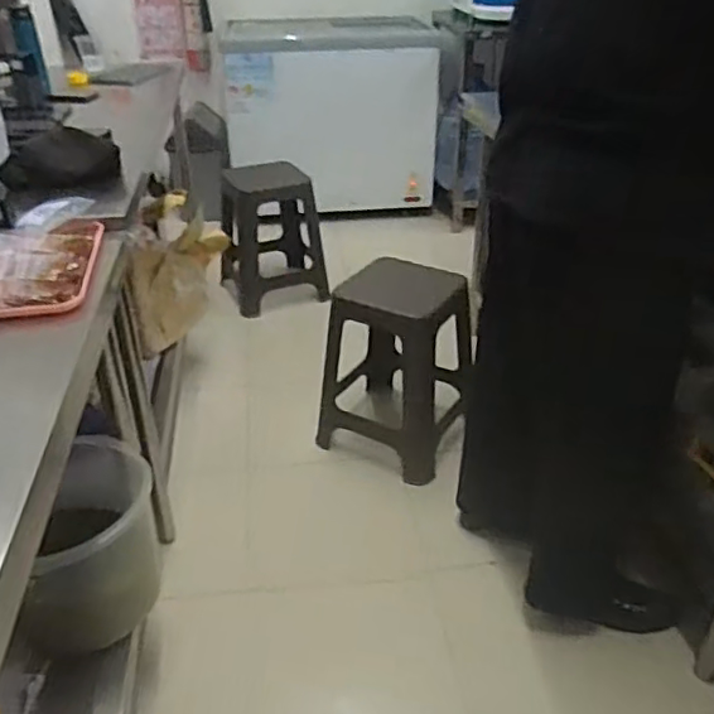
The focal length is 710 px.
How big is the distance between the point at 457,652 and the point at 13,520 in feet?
3.288

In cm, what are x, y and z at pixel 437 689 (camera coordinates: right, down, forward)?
(15.3, 63.6, 135.2)

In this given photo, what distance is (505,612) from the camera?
140.4cm

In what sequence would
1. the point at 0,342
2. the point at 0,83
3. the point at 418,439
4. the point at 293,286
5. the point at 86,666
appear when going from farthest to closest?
1. the point at 293,286
2. the point at 0,83
3. the point at 418,439
4. the point at 86,666
5. the point at 0,342

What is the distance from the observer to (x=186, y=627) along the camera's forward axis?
4.826 feet

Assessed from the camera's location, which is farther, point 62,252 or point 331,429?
point 331,429

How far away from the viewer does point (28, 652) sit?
1.128 m

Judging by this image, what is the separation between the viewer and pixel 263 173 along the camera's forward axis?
258.6 cm

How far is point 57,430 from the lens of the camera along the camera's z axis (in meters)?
0.763

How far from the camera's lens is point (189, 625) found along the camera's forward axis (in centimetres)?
147.5

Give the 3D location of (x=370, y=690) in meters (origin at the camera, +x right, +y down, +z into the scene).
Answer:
(0.025, 0.637, 1.349)

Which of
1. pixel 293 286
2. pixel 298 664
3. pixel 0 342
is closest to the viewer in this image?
pixel 0 342

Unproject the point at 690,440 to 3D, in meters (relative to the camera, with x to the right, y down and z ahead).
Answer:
(0.616, 0.155, 1.305)

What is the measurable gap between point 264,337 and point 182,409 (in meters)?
0.743

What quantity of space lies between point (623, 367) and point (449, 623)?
613 millimetres

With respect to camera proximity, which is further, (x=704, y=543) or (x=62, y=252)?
(x=704, y=543)

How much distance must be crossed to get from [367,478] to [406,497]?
0.121 m

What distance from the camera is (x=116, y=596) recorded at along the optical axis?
1175mm

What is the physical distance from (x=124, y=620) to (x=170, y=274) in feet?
3.408

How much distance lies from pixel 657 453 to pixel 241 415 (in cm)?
114.0

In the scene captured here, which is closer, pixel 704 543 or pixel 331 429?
pixel 704 543

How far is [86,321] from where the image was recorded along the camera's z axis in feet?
3.065

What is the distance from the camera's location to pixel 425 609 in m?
1.472
